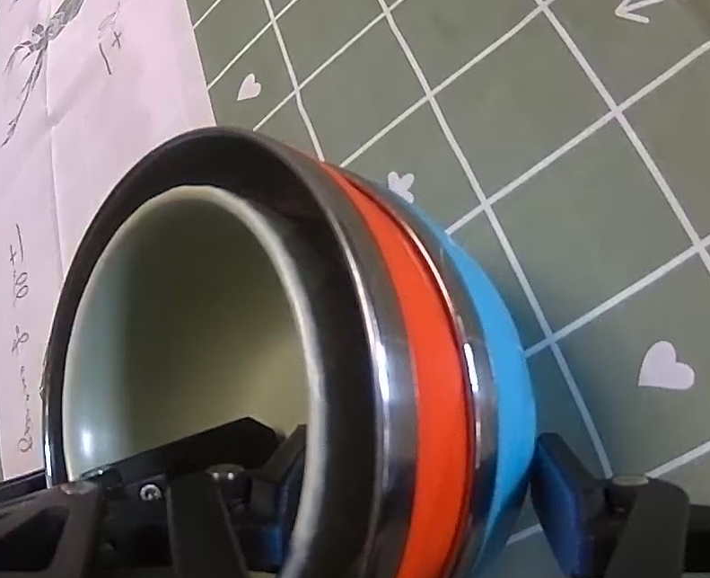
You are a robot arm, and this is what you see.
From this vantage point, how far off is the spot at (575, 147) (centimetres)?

18.6cm

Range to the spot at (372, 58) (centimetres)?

24.4cm

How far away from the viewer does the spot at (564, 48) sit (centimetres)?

19.2cm

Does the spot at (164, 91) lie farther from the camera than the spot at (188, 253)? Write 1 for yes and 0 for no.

1

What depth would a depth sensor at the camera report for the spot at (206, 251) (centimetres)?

14.2cm

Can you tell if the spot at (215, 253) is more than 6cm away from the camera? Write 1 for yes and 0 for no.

1

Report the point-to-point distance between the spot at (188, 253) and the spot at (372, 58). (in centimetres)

13.4cm

